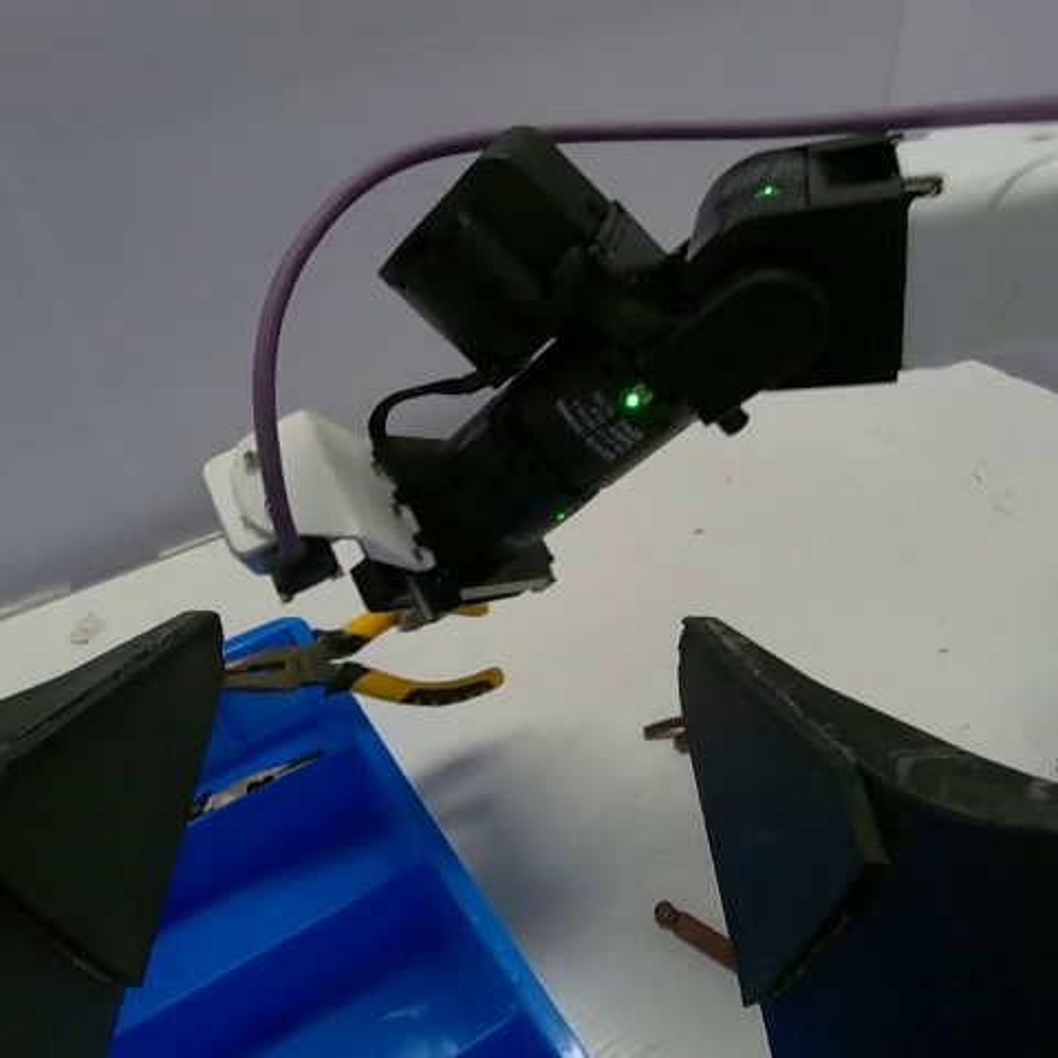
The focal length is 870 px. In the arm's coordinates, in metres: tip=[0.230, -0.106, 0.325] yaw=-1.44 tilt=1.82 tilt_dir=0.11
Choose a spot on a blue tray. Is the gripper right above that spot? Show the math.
Blue tray: at (329, 931)
Spot straight below the gripper: below the picture
Gap right in the picture ≈ -0.085 m
Gap up in the picture ≈ 0.099 m
Picture right, in the arm's axes = (cos(yaw), sin(yaw)) = (cos(-1.44), sin(-1.44)) = (0.130, -0.991)
Picture up, in the arm's axes = (-sin(yaw), cos(yaw)) = (0.991, 0.130)
Move = gap right * picture right + gap up * picture up = -0.085 * (0.130, -0.991) + 0.099 * (0.991, 0.130) = (0.087, 0.097) m
Goal = tip + move = (0.230, -0.106) + (0.087, 0.097) = (0.317, -0.009) m
Distance to move = sqrt(0.087^2 + 0.097^2) = 0.130 m
Lined up (within 0.02 m)? 0.130 >= 0.02, so no
